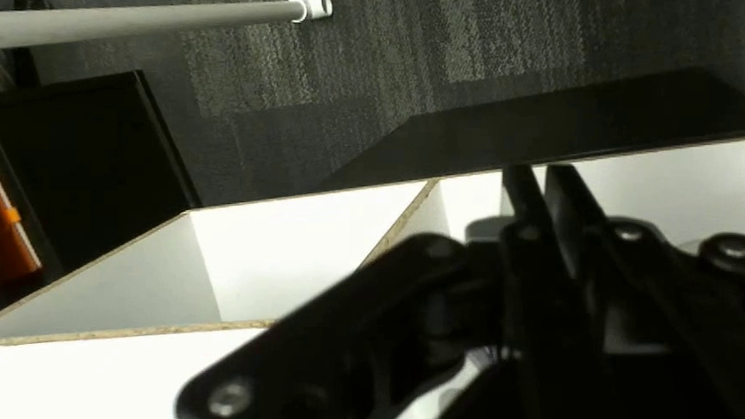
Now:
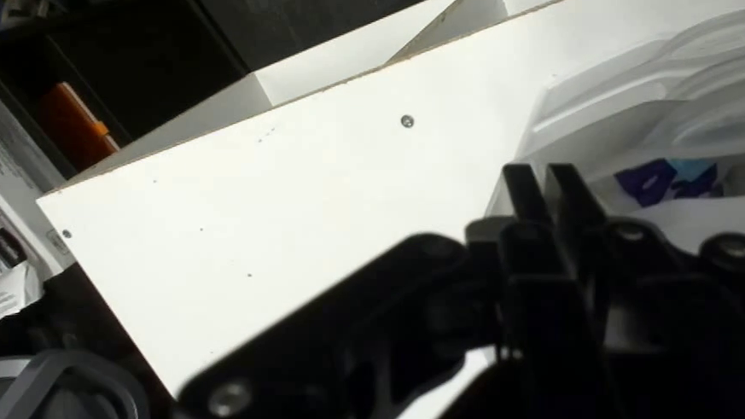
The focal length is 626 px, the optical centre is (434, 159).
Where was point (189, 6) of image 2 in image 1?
[139, 97]
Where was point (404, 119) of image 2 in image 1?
hidden
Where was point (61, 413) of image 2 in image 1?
out of view
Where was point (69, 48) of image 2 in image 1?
[2, 128]
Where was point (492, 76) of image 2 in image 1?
hidden
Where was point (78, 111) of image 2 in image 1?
out of view
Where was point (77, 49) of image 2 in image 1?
[10, 131]
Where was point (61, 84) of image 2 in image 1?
out of view
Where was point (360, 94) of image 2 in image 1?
hidden
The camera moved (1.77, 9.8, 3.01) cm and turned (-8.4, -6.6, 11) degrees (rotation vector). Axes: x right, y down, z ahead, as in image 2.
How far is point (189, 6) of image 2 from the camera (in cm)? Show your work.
Match in image 1: (139, 97)
Lens distortion: small
Without the rotation = (139, 97) rotated by (8.4, 6.6, -11) degrees = (203, 58)
Shift in y = 58 − 6 = 52 px
Pixels from centre = 58 − 159 = -101 px
Depth = (focal length × move down − pixels from centre × move ahead) ÷ shift = (626 × 9.8 − (-101) × 3.01) ÷ 52 = (6134.8 − (-304.01)) ÷ 52 = 6438.81 ÷ 52 = 123.8 cm
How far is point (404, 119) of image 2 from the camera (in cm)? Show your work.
Match in image 1: hidden, so can't triangulate
Depth ≈ 35.2 cm
